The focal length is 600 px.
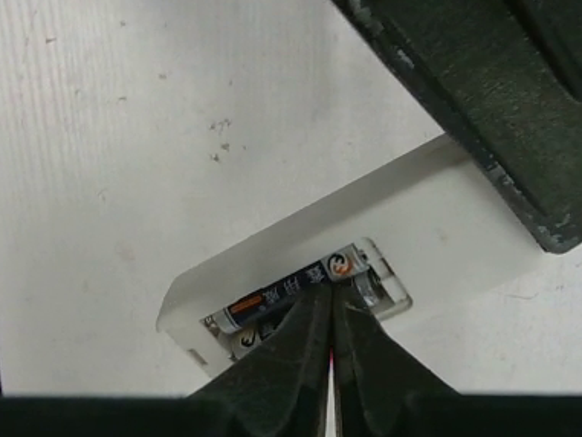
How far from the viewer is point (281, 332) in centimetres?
10.8

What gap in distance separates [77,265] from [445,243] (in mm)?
227

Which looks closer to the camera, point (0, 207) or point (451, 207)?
point (451, 207)

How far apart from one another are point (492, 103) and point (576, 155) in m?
0.022

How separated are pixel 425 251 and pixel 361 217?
0.055 ft

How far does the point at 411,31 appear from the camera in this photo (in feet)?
0.328

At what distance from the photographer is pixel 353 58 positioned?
30.3cm

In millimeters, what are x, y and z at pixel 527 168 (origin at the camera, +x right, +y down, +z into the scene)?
(47, -10, 116)

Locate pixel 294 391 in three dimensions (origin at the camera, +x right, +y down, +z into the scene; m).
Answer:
(0.000, 0.023, 0.081)

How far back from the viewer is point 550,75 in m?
0.106

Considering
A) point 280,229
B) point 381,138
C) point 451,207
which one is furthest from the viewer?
point 381,138

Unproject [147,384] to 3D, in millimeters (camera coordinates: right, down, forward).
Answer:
(-77, 89, 330)

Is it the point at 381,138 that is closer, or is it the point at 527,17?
the point at 527,17

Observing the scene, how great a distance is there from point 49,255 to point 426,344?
0.689ft

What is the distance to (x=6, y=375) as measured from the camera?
0.319 meters

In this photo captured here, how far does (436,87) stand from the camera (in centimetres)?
10.4

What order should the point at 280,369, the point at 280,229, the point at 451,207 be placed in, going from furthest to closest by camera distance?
the point at 280,229
the point at 451,207
the point at 280,369

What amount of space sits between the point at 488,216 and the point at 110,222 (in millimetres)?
222

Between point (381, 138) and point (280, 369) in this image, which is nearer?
point (280, 369)

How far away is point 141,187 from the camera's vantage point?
1.001 feet

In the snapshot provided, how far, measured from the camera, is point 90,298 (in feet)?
1.034

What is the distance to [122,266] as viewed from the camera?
0.313m

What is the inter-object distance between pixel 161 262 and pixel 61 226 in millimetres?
50
